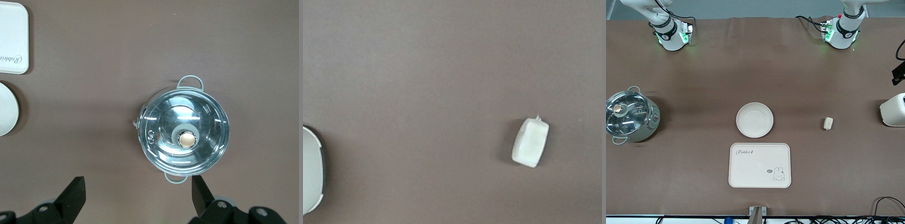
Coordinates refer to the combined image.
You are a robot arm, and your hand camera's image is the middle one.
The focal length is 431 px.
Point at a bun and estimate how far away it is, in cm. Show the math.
Pixel: (529, 142)
Opposite edges: (523, 163), (539, 117)
Apparent span = sqrt((539 - 523)^2 + (163 - 117)^2) = 49 px
Actual span: about 6.8 cm
Depth = focal length * actual span / apparent span = 431 * 6.8 / 49 = 59.8 cm
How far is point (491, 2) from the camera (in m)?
0.593
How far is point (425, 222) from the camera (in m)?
0.640
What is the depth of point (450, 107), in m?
0.616
